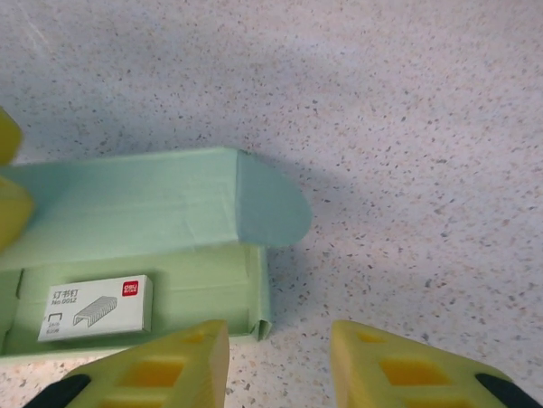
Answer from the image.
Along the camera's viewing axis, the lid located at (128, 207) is 0.103 m out.
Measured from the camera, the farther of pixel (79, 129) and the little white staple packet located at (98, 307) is pixel (79, 129).
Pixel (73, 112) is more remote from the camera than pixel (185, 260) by 0.073 m.
